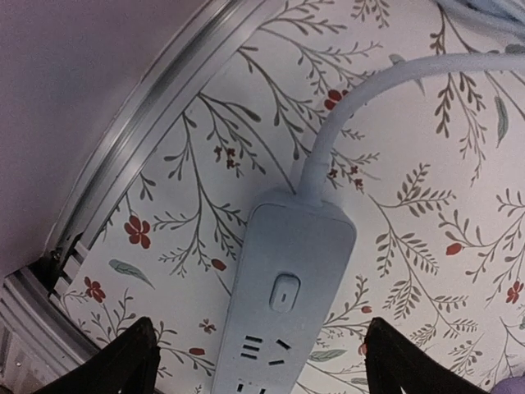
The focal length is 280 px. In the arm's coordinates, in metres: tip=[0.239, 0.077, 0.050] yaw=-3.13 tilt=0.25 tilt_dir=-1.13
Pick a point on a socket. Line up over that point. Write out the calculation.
Socket: pixel (298, 248)
Going straight down, the gripper lands at: (266, 302)
Gap right in the image: about 0.012 m
Gap up in the image: about 0.026 m
Image right, in the arm's axes = (cos(yaw), sin(yaw)) = (cos(-3.13), sin(-3.13)) = (-1.000, -0.012)
Image up, in the arm's axes = (-sin(yaw), cos(yaw)) = (0.012, -1.000)
Move = gap right * image right + gap up * image up = 0.012 * (-1.000, -0.012) + 0.026 * (0.012, -1.000) = (-0.012, -0.026) m
Goal = tip + move = (0.239, 0.077) + (-0.012, -0.026) = (0.227, 0.051) m
Length of the move = sqrt((-0.012)^2 + (-0.026)^2) = 0.029 m
Lined up before moving (within 0.02 m)? 0.029 >= 0.02, so no
